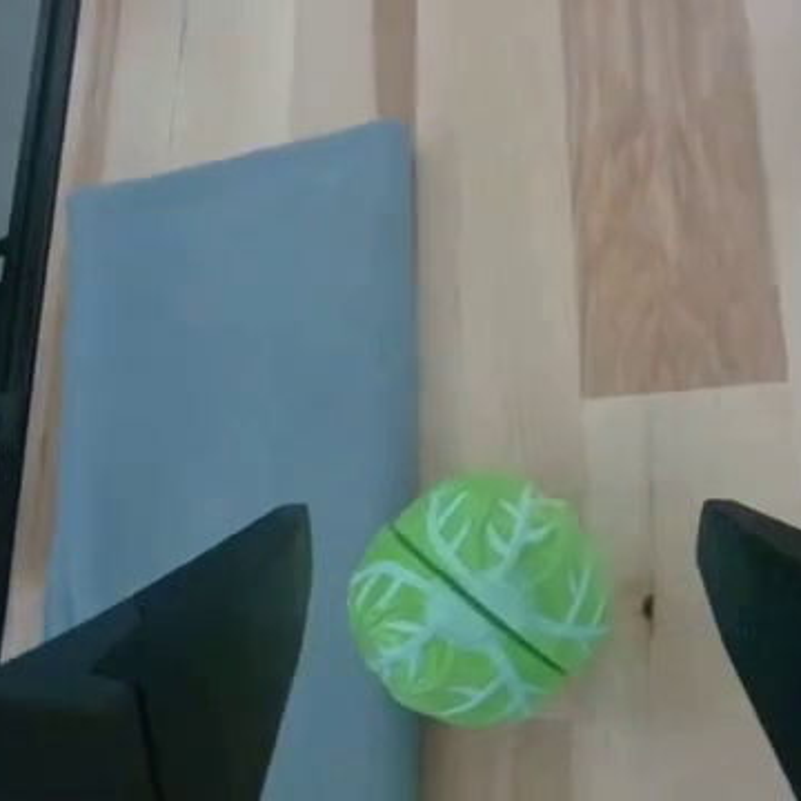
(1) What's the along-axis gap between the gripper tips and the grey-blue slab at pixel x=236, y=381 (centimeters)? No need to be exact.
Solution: 9
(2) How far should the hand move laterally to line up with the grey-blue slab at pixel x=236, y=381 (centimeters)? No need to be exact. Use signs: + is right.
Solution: -7
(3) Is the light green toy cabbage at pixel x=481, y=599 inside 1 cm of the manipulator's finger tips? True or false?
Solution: False.
